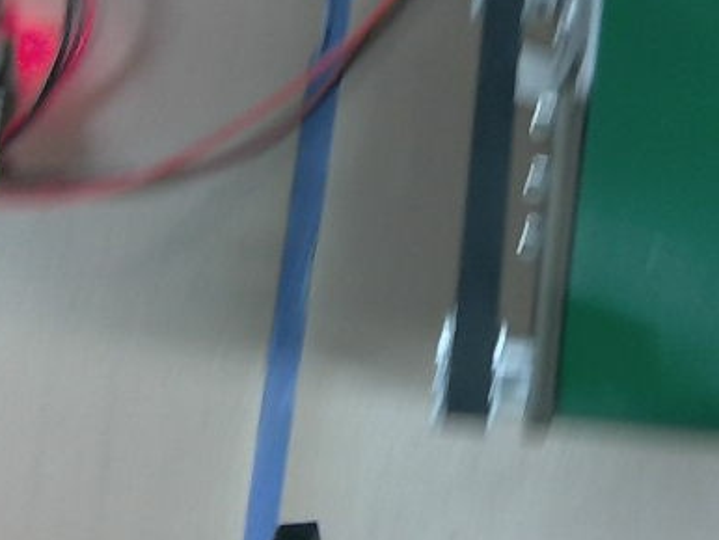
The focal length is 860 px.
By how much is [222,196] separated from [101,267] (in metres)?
0.044

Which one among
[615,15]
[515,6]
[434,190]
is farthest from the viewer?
[434,190]

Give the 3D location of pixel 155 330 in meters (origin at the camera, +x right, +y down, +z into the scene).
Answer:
(-0.063, 0.019, 0.277)

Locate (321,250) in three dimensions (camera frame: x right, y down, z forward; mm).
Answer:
(-12, -6, 269)

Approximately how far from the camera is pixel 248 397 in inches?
10.84

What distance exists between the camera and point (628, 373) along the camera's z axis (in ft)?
0.603

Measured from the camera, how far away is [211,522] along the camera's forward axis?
0.280m

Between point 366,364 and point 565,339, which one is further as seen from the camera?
point 366,364

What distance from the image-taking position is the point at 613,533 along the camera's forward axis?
264mm

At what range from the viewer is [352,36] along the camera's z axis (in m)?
0.262

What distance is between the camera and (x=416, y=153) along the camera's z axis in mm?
263

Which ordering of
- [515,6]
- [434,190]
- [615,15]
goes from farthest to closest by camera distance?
[434,190] > [515,6] > [615,15]

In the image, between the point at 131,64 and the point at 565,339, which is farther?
the point at 131,64

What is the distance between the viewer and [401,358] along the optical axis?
268 millimetres

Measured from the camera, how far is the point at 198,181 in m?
0.272

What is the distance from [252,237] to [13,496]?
0.112m

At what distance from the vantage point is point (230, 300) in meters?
0.274

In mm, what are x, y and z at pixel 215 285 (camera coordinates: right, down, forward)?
(-44, 5, 274)

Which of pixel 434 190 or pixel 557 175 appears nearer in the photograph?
pixel 557 175

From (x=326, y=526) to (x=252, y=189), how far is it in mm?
108

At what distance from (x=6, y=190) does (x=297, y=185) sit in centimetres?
9.0

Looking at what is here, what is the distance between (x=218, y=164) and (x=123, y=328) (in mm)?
59

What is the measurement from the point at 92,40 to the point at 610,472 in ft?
0.681
